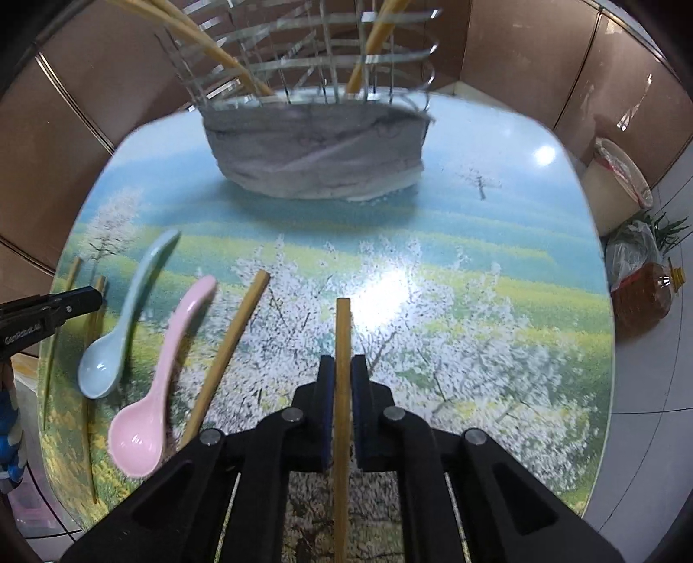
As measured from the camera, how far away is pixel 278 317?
150mm

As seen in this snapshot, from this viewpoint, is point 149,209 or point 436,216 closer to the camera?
point 436,216

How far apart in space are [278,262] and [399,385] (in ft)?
0.334

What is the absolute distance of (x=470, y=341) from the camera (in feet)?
0.445

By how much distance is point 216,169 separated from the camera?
0.649ft

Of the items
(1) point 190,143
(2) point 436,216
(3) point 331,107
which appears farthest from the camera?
(1) point 190,143

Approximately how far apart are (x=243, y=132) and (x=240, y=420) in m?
0.160

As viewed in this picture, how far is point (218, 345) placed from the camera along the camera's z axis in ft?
0.485

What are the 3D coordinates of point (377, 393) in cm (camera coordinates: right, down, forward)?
(1.2, 3.6, 8.9)

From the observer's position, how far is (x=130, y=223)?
0.634 ft

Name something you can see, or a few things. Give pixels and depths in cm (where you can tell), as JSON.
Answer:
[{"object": "counter", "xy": [498, 303], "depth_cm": 14.1}, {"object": "wire basket", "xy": [312, 87]}]

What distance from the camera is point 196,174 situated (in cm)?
19.9

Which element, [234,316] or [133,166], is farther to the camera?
[133,166]

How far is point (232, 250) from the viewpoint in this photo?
0.168m

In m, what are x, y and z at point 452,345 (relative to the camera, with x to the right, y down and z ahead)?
(0.060, 0.030, 0.136)

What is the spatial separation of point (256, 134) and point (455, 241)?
13.2 cm

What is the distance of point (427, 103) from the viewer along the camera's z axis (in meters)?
0.201
